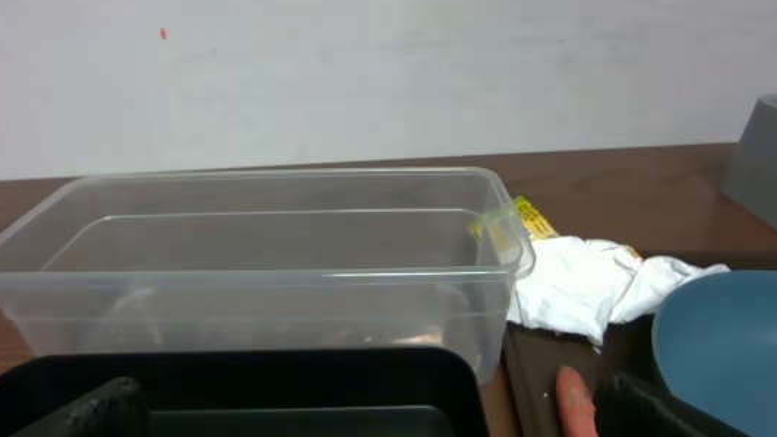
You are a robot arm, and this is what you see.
Say how the jaws should travel, in their own frame, to arrive at the black tray at [354, 421]. Use a full sentence.
Answer: Relative to the jaws and in their own frame, the black tray at [354, 421] is 0.4 inches to the left, 5.9 inches down and 5.1 inches forward.
How distant is the white tissue from the gripper fingertips? Use a full sentence.
Answer: The gap between the jaw tips and the white tissue is about 11.0 inches.
how far ahead of the gripper tips is the blue plate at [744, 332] along its axis
Use a full sentence.
Answer: The remaining forward travel before the fingers are even with the blue plate is 7.0 inches.
Does the blue plate appear on the left or right relative to the tool tip? Use a full sentence.
Answer: In the photo, the blue plate is found to the right of the gripper.
